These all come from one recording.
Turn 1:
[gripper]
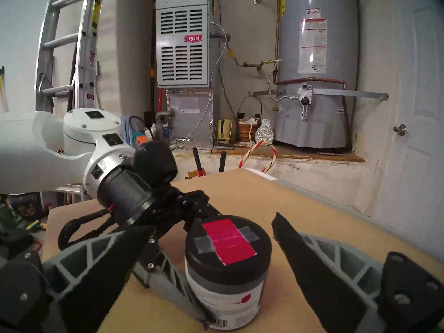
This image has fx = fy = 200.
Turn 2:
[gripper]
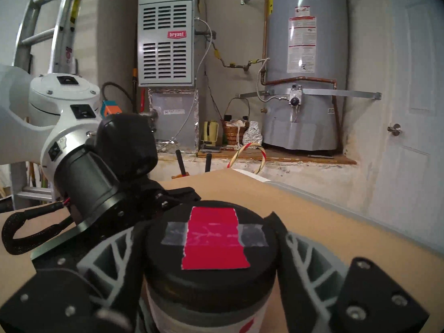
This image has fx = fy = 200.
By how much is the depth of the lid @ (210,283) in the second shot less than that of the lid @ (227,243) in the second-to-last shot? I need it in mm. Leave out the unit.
78
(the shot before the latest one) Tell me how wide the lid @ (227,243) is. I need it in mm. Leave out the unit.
67
